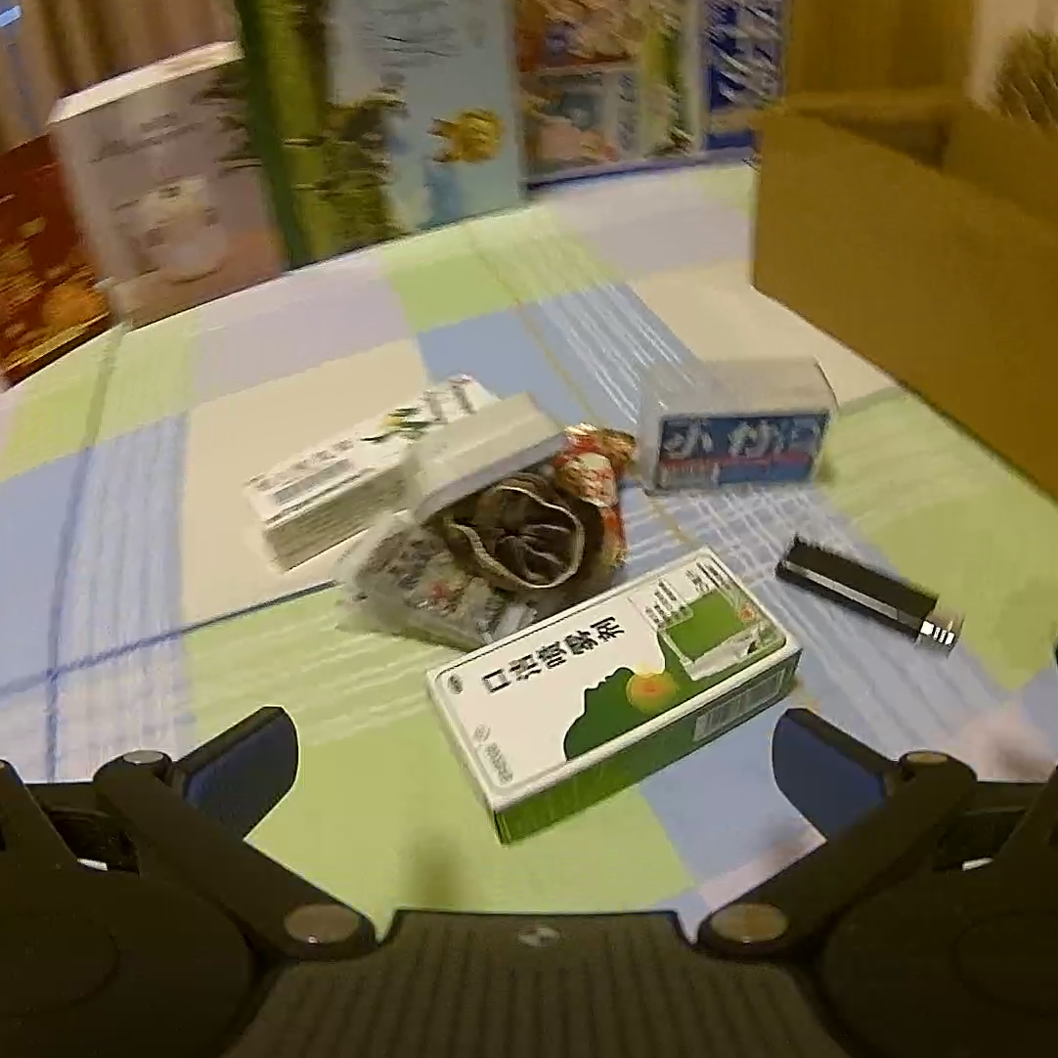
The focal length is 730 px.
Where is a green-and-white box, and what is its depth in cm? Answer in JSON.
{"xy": [563, 713], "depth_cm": 22.1}
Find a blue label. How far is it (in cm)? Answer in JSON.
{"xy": [699, 448], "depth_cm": 30.4}
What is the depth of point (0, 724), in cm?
25.7
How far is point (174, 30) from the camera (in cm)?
97.3
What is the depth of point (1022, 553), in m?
0.286
